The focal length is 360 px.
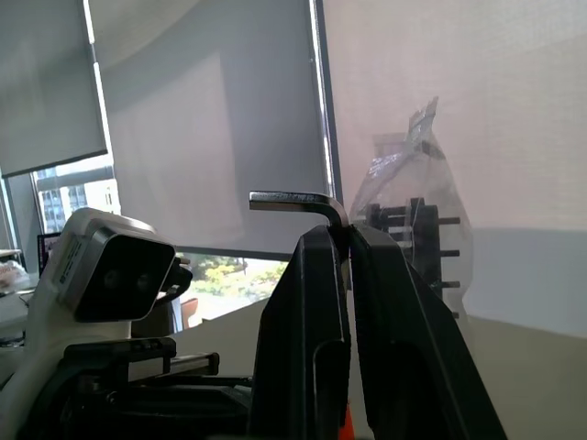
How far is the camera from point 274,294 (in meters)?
0.075

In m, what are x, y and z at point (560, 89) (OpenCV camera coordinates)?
(0.455, -0.218, 0.591)

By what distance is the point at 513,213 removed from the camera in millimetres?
673

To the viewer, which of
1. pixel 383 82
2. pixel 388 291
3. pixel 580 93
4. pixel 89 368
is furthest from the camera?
pixel 383 82

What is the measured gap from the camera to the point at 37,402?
130mm

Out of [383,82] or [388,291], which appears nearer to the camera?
[388,291]

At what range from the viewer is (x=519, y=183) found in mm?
657

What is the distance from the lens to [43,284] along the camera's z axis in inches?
5.81

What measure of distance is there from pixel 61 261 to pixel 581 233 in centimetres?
75.3

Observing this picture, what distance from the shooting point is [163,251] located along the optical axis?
166mm

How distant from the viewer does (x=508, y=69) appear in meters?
0.633

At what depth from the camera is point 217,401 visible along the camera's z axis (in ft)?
0.397

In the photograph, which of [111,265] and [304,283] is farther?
[111,265]

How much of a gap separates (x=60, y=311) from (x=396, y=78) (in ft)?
2.595

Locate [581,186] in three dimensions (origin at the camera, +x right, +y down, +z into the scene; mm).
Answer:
(494, -56, 595)

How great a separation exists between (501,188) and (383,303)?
729 millimetres

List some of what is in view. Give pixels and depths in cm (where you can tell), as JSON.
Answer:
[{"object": "loose hex key", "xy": [299, 203], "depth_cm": 10.2}, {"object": "dark rack", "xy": [413, 234]}]

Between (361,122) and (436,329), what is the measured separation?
84.3cm
